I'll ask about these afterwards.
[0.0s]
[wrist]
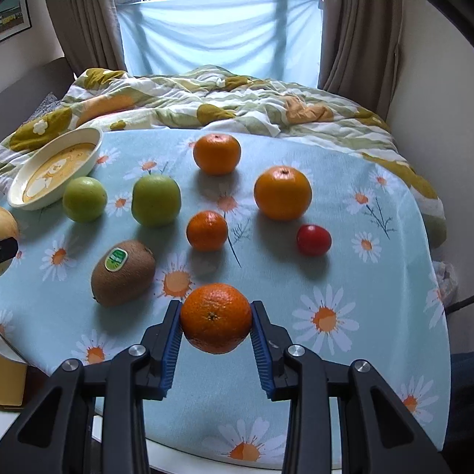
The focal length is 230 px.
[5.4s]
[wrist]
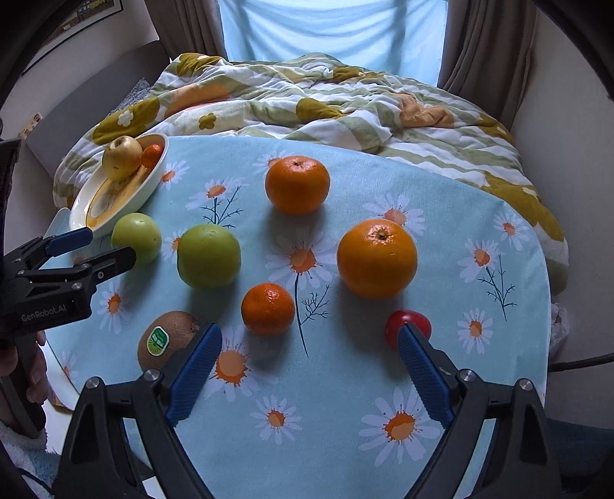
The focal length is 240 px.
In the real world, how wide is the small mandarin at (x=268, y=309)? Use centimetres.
Around 3.6 centimeters
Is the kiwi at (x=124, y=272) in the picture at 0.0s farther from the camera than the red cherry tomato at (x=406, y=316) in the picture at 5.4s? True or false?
True
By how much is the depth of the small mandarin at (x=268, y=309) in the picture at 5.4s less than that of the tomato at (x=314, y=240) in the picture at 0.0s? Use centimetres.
4.2 centimeters
